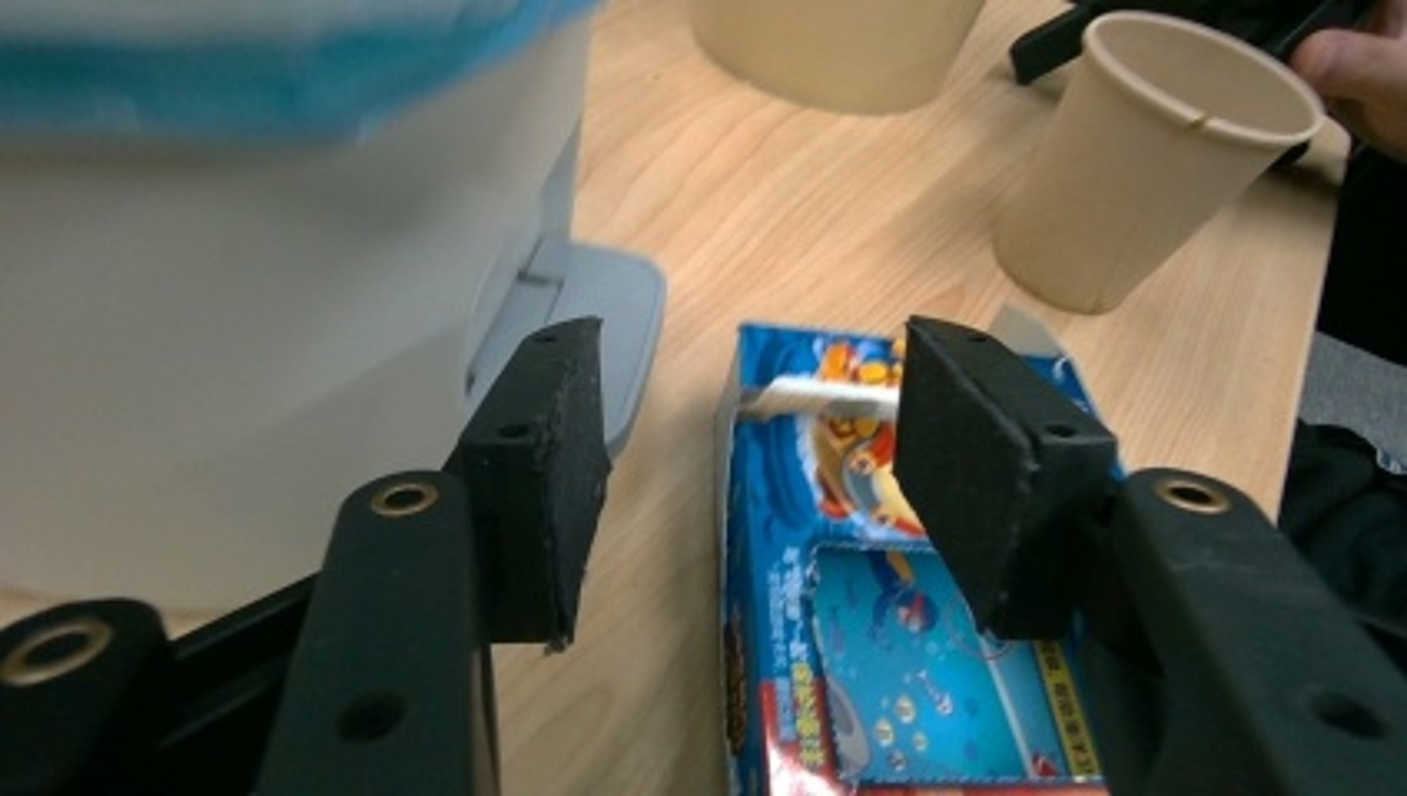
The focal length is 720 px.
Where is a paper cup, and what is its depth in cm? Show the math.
Position in the image: (851, 58)
Endpoints: (711, 56), (954, 56)
Span in pixels = 954 - 711 = 243 px
Actual span ~ 11.3 cm
Distance from the camera = focal length * actual span / span in pixels = 720 * 11.3 / 243 = 33.5 cm
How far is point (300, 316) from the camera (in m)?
0.104
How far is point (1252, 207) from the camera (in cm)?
35.0
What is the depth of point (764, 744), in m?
0.121
